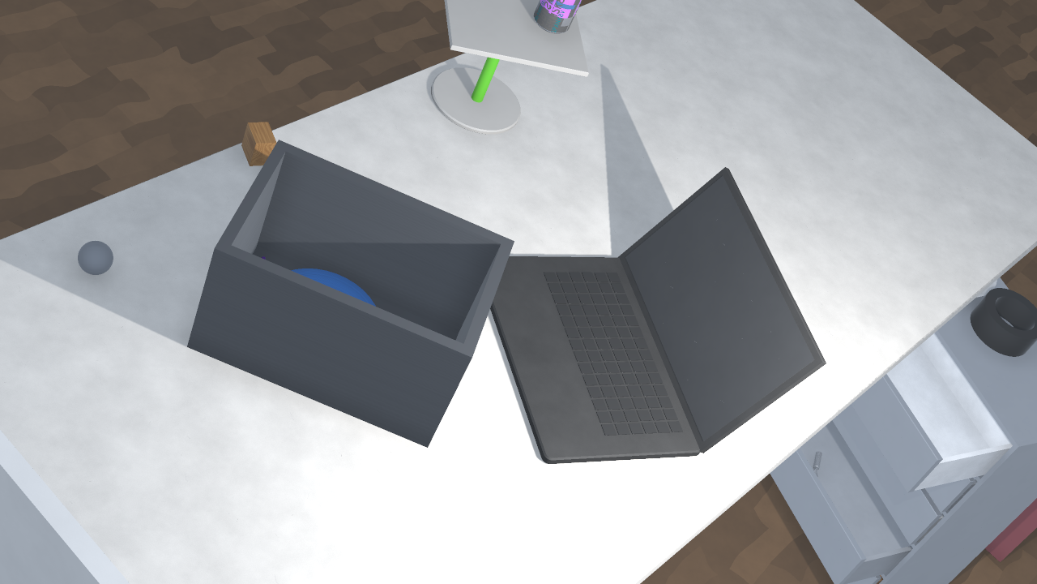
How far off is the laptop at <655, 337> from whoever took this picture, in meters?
1.95 m

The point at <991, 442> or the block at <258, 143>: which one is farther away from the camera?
The point at <991, 442>

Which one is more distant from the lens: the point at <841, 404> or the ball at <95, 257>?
The point at <841, 404>

